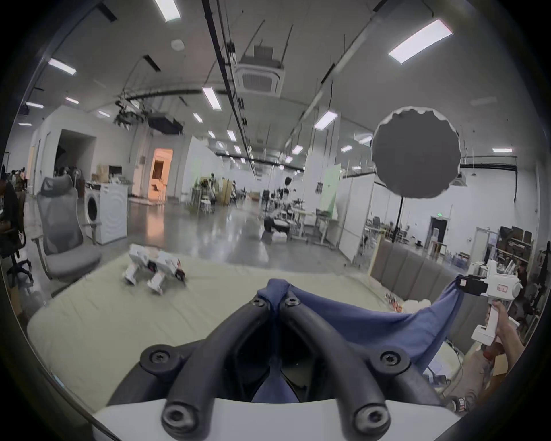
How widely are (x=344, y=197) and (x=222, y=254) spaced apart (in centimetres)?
309.0

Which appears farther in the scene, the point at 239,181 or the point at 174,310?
the point at 239,181

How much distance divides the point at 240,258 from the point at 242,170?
5.87m

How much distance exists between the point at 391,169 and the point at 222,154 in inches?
292.16

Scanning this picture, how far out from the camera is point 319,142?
593.3cm

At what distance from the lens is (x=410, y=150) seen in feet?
2.97

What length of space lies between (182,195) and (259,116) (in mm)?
5240

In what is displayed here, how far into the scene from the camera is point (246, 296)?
2.598ft

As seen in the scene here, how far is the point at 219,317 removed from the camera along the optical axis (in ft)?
1.94

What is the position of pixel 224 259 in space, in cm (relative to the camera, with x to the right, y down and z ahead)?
(-75.7, 57.2, 228.1)

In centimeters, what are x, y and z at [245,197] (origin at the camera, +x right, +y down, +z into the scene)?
(-145.4, -111.4, 756.4)

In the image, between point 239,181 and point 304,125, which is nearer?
point 304,125

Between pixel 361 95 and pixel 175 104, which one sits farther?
pixel 175 104

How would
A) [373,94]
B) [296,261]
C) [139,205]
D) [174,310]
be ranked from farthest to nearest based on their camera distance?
[139,205] > [373,94] > [296,261] > [174,310]

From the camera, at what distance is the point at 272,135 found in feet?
25.20

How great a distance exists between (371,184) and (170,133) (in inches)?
305.97

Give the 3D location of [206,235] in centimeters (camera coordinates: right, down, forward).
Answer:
(-143.9, 29.8, 317.0)

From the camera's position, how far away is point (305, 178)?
6.03m

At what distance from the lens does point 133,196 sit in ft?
16.74

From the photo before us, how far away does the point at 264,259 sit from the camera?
2.60 meters

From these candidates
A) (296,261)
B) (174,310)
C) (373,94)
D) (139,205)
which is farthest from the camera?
(139,205)

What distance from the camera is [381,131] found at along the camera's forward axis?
0.95m

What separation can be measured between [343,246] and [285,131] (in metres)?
6.79
